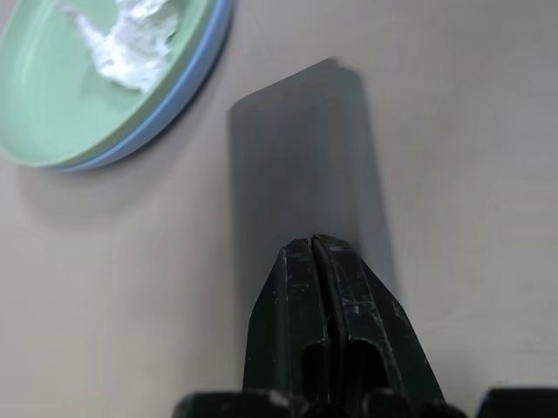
Question: Find which of the spot at pixel column 168, row 49 and the spot at pixel column 353, row 54 lies farther from the camera.
Answer: The farther one is the spot at pixel column 168, row 49.

Question: The spot at pixel column 277, row 53 is how far from the camera?
Answer: It's 0.162 m away.

Question: Does the spot at pixel column 395, row 177 appear deeper in the image than the spot at pixel column 377, row 332? Return a boolean.
Answer: True

Question: How far is the spot at pixel column 277, row 53 away from the spot at pixel column 353, row 54?
Answer: I'd say 0.038 m.

